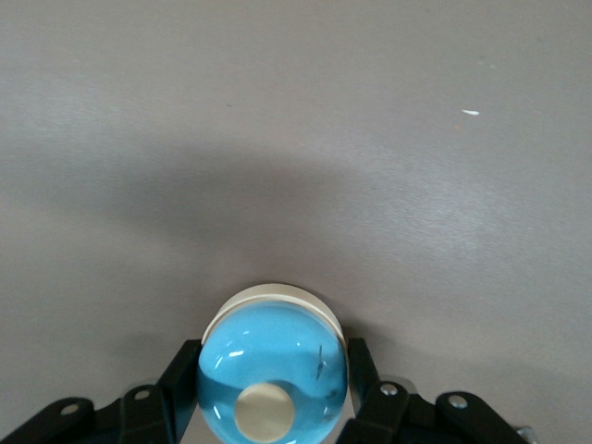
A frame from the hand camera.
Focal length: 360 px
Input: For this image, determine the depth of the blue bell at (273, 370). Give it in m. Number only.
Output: 0.124
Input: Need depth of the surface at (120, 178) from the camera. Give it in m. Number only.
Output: 0.161
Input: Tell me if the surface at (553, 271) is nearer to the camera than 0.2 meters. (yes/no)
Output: Yes.
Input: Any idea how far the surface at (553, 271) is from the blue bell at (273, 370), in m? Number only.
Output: 0.126
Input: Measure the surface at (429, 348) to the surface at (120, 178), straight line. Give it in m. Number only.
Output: 0.158
